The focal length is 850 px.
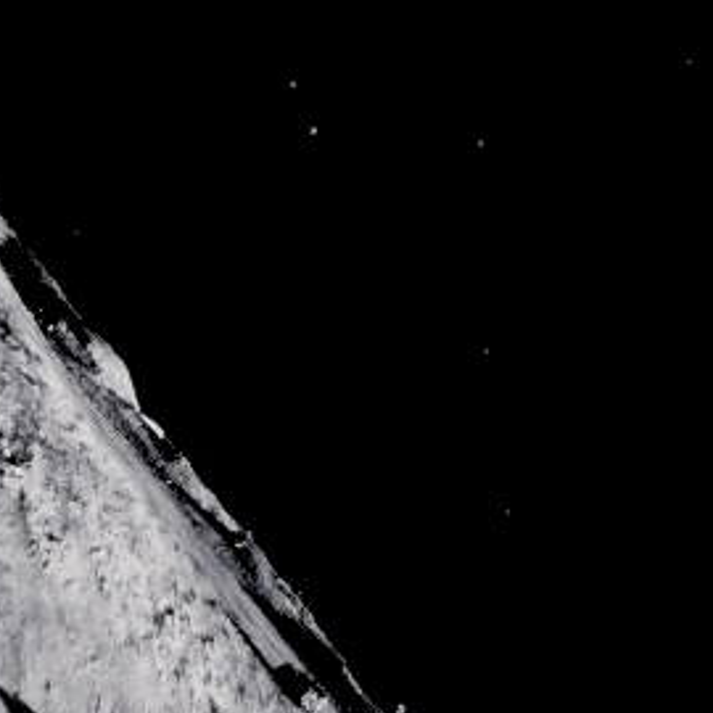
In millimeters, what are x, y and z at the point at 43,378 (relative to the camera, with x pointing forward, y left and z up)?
(30067, 11617, -924)

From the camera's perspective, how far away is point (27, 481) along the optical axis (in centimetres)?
1890

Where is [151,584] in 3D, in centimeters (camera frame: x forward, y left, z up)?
(2436, 631, -700)

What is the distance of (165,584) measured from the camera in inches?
1037

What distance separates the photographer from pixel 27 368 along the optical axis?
28.1 m

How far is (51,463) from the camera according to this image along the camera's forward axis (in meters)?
22.1

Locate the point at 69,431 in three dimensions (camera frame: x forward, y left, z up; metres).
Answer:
(28.00, 9.97, -2.67)

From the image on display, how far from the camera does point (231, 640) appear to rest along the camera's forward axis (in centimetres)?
3179

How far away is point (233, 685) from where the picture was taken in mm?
27026

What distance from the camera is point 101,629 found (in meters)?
17.6

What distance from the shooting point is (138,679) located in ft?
58.8

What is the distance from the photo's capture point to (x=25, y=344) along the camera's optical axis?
3182cm
